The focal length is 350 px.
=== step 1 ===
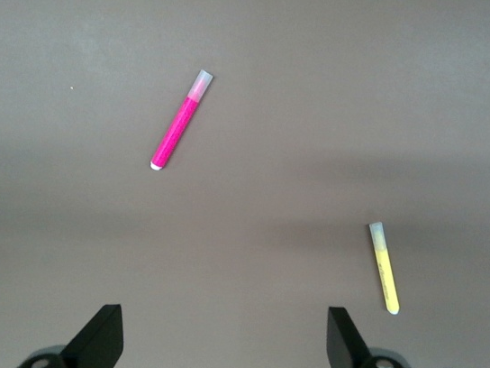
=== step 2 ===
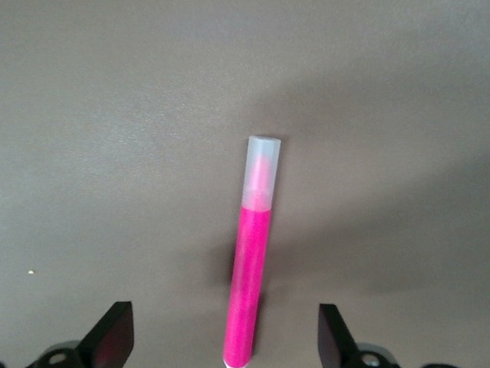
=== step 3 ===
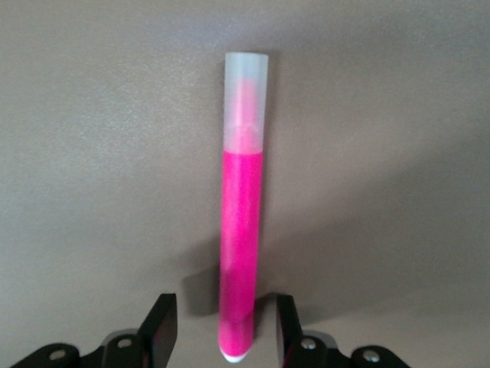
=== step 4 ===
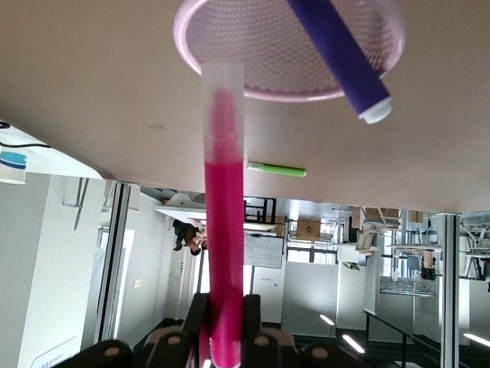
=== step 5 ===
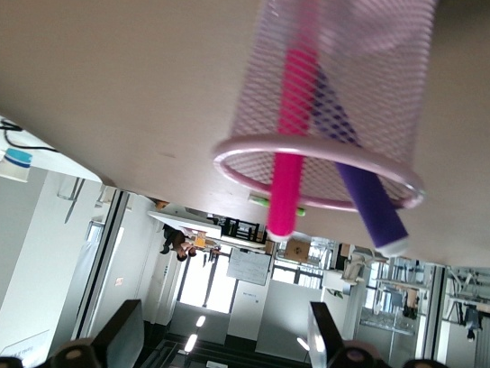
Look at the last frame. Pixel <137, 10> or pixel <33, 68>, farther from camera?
Pixel <33, 68>.
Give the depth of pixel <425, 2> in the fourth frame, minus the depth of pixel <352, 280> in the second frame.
0.049m.
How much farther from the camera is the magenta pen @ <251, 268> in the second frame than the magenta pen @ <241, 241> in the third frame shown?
0.040m.
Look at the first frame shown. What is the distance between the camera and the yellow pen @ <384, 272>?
0.451m.
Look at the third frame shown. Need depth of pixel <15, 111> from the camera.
0.149m.
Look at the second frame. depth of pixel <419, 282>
0.177m.
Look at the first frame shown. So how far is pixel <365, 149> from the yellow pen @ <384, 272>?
0.165m.
